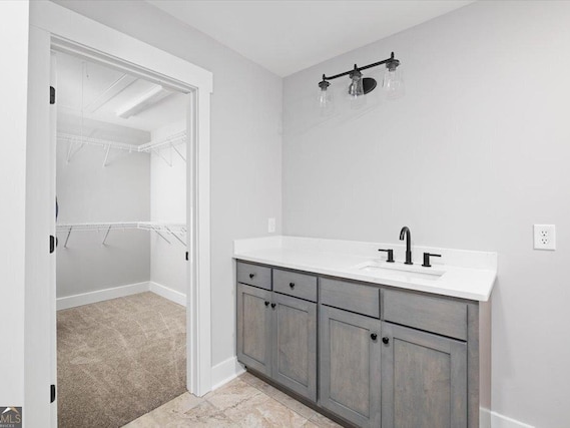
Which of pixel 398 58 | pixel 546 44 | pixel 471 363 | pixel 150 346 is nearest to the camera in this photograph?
pixel 471 363

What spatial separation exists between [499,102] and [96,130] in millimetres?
4340

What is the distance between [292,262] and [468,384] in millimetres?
1058

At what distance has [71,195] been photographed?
11.9 ft

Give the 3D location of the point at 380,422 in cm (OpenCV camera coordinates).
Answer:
(48, 105, 148)

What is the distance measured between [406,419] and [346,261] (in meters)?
0.90

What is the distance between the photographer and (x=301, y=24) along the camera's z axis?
6.34ft

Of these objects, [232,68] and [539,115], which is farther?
[232,68]

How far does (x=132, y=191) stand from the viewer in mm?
4241

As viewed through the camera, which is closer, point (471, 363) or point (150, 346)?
point (471, 363)

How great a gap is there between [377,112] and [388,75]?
27 cm

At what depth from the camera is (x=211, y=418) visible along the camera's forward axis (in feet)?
5.71

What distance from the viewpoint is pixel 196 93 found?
1961 millimetres

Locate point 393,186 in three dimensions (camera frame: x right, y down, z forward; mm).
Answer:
(758, -191, 2055)

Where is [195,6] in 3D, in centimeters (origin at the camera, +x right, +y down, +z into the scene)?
(-54, -126, 174)

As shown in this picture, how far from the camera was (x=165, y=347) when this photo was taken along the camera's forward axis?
265cm

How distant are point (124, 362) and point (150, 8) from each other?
2.59 m

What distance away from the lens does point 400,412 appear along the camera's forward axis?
1.42 meters

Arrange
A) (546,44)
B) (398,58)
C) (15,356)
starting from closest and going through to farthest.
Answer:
(15,356) < (546,44) < (398,58)

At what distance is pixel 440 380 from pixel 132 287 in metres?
4.13

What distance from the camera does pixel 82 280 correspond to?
147 inches

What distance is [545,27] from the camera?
1.54 metres

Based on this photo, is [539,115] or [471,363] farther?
[539,115]
